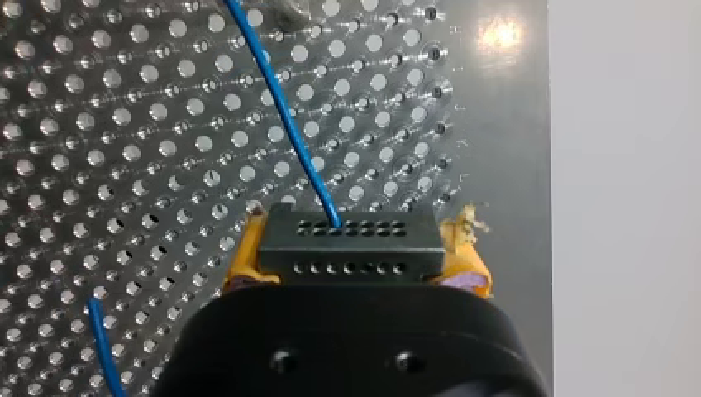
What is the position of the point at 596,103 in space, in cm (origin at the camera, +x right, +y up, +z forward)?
(14.0, 5.7, 28.1)

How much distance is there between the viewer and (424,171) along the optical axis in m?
0.28

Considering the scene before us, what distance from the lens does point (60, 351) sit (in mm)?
311

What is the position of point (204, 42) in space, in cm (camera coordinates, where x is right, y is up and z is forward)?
(-7.6, 8.5, 26.1)

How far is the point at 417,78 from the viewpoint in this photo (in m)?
0.27

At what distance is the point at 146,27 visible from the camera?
0.845ft

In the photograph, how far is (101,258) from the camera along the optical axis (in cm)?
29.4

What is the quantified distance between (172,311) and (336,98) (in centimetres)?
16.5

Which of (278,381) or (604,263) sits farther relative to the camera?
(604,263)

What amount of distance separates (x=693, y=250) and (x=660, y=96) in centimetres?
10.3

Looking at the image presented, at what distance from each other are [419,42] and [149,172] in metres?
0.17

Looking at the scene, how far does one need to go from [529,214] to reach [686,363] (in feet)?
0.54

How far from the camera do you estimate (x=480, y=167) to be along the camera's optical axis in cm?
28.6

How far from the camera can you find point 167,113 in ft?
0.89

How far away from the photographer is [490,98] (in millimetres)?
275

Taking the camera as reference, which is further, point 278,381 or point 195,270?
point 195,270
